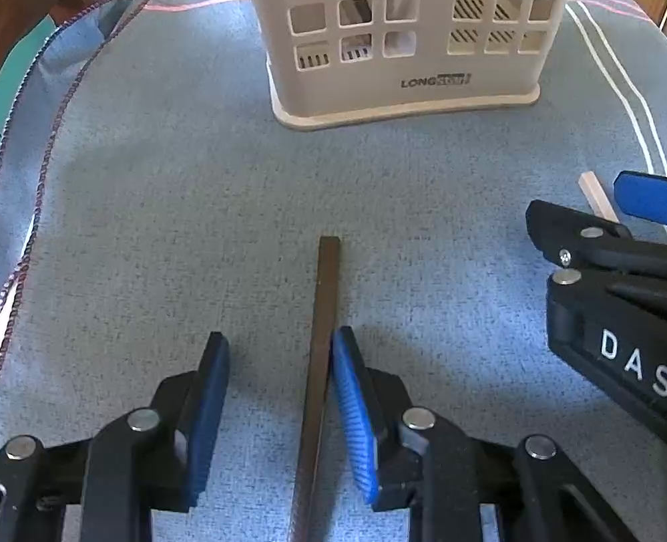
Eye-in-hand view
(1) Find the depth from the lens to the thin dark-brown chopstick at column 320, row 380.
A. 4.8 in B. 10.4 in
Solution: A. 4.8 in
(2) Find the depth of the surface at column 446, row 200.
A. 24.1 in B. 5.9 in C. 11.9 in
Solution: B. 5.9 in
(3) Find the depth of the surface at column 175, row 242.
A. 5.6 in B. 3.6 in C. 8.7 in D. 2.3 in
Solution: A. 5.6 in
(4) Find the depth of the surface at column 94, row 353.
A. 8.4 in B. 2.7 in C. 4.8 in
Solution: C. 4.8 in
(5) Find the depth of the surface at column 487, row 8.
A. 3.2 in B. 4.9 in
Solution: B. 4.9 in
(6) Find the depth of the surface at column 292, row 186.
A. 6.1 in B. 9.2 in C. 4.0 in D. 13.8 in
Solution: A. 6.1 in
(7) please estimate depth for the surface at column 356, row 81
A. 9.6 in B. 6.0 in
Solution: B. 6.0 in
